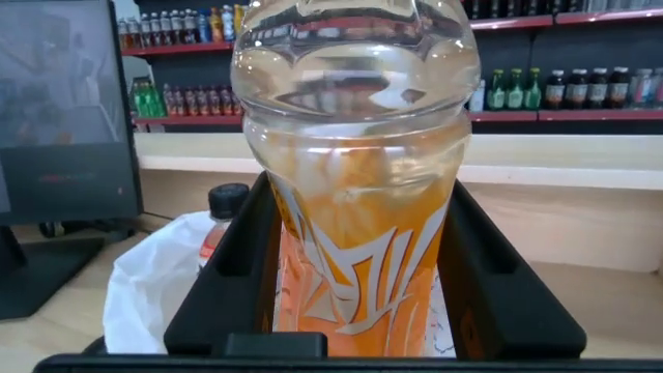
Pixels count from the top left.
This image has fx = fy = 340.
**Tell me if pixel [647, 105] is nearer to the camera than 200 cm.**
Yes.

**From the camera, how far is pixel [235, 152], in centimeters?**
46 cm.

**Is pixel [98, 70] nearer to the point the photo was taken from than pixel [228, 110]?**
Yes.

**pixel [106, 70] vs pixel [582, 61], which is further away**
Pixel [582, 61].

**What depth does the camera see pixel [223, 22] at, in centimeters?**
164 cm.

